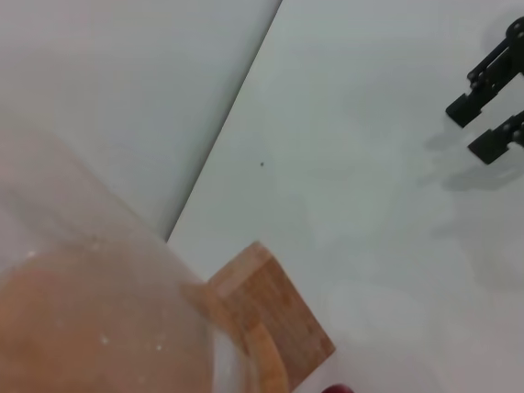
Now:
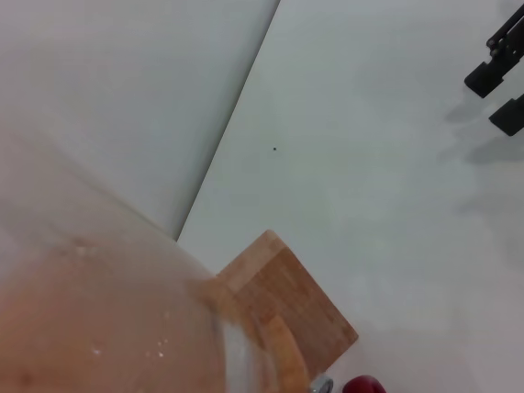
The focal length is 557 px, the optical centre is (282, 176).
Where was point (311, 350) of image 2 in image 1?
[290, 359]
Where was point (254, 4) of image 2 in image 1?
[250, 23]
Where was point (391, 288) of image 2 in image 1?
[368, 304]
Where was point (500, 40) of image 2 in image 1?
[480, 74]
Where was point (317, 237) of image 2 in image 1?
[300, 251]
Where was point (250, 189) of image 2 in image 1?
[237, 202]
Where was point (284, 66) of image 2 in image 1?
[276, 85]
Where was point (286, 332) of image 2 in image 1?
[268, 340]
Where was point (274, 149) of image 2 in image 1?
[262, 164]
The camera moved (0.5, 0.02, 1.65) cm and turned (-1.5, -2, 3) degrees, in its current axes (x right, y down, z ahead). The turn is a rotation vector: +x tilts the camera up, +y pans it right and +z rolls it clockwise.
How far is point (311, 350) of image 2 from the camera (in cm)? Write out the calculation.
Match in image 1: (290, 359)
Lens distortion: small
Without the rotation = (290, 359) rotated by (1.5, 2, -3) degrees = (318, 342)
Shift in y = 342 - 350 = -8 px, too small to triangulate
Estimated depth ≈ 31.4 cm
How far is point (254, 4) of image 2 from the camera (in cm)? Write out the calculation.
Match in image 1: (250, 23)
Lens distortion: small
Without the rotation = (250, 23) rotated by (1.5, 2, -3) degrees = (261, 9)
Shift in x = 261 - 254 = 7 px, too small to triangulate
Estimated depth ≈ 53.3 cm
